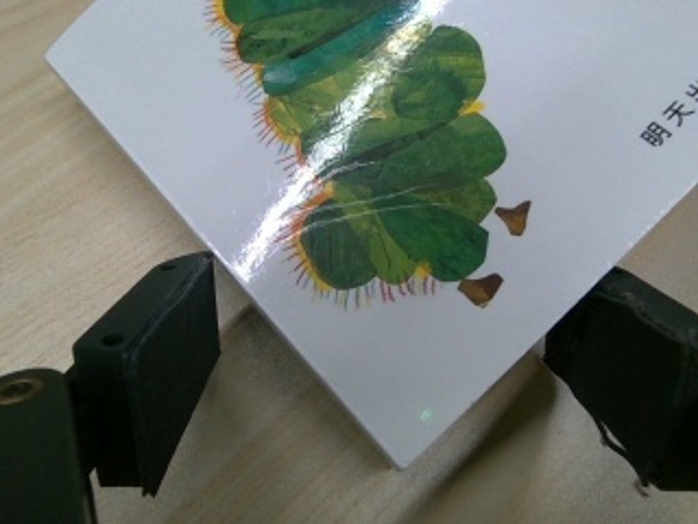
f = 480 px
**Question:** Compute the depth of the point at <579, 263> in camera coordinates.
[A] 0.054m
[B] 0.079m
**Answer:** B

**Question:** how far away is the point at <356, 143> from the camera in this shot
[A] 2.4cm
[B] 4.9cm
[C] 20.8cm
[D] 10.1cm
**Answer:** D

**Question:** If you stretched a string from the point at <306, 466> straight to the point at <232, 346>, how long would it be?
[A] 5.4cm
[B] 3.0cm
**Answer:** B

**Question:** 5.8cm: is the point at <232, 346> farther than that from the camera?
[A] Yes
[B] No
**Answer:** A

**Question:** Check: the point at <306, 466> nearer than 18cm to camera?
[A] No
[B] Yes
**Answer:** B

